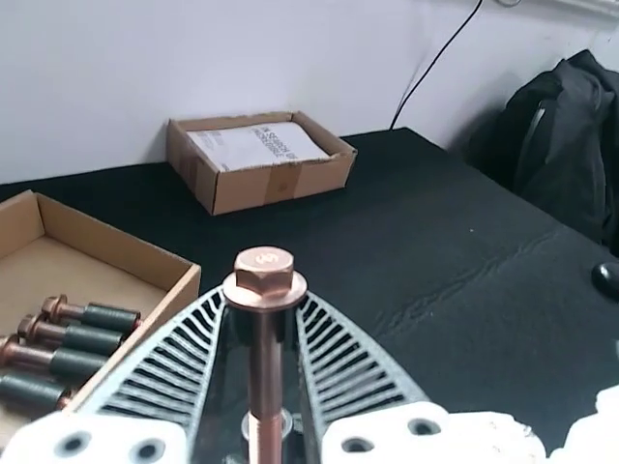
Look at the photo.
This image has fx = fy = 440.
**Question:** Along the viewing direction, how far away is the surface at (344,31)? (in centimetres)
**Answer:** Roughly 68.3 cm

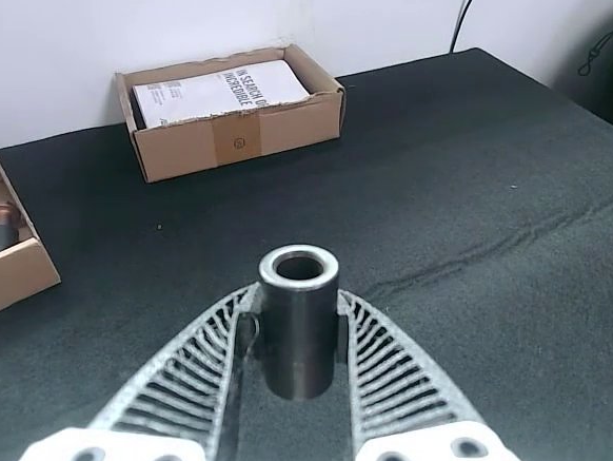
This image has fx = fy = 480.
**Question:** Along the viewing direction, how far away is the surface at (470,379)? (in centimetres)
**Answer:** Roughly 28.0 cm

